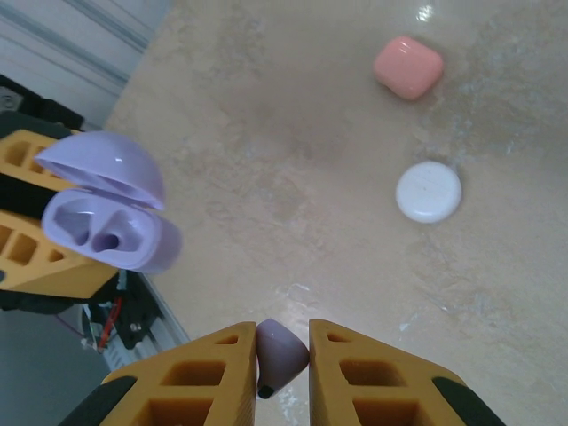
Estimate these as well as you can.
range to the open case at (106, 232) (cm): 11.7
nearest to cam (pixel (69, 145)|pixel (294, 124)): pixel (69, 145)
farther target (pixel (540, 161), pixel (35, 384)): pixel (35, 384)
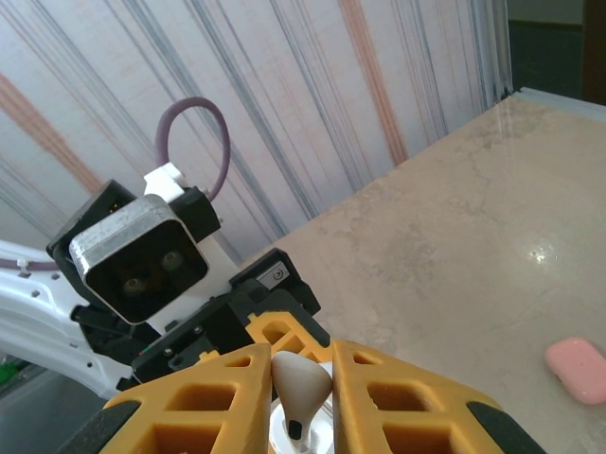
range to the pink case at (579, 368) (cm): 35.2
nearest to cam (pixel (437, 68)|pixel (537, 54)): pixel (437, 68)
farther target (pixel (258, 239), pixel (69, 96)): pixel (258, 239)
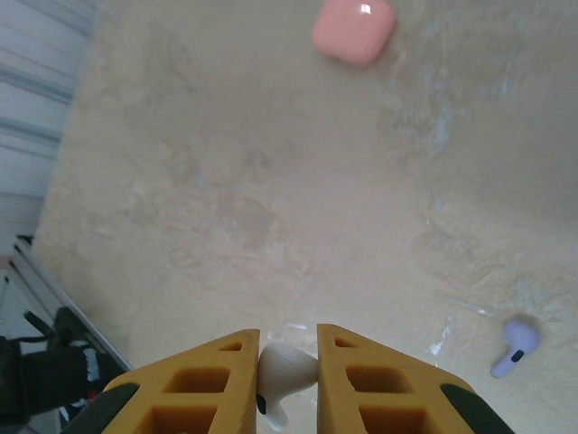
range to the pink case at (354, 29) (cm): 24.9
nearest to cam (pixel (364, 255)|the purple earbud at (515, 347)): purple earbud at (515, 347)
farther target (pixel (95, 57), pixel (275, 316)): pixel (95, 57)
